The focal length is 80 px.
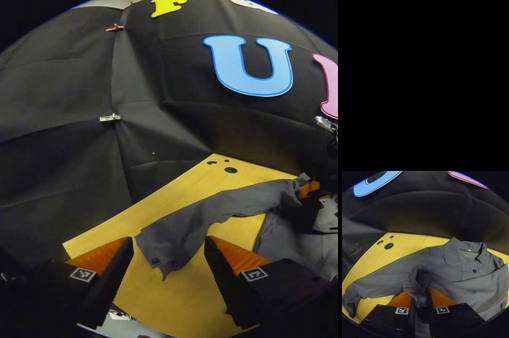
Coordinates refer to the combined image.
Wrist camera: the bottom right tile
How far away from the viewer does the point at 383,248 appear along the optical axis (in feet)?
1.16

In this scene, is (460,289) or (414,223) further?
(414,223)

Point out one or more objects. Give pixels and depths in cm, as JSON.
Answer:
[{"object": "grey shirt", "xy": [468, 280], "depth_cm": 19.0}]

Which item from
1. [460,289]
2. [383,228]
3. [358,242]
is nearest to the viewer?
[460,289]

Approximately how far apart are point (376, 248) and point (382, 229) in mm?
169

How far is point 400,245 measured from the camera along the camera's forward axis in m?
0.35

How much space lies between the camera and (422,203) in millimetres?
196

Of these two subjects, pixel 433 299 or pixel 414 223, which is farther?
pixel 414 223

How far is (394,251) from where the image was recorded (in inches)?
12.78

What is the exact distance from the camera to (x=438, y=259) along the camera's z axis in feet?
0.86

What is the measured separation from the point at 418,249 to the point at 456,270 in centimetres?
18.0

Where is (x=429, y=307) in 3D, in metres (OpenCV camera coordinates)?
(0.007, 0.073, 0.069)

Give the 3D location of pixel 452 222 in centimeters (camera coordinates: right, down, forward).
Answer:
(10.6, -13.6, 24.4)

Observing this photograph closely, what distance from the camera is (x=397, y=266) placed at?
23.7cm

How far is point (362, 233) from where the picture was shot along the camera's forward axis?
0.46 m

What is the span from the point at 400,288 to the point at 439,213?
0.30m

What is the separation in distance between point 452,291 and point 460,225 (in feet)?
0.83

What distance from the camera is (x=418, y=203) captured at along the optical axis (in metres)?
0.20
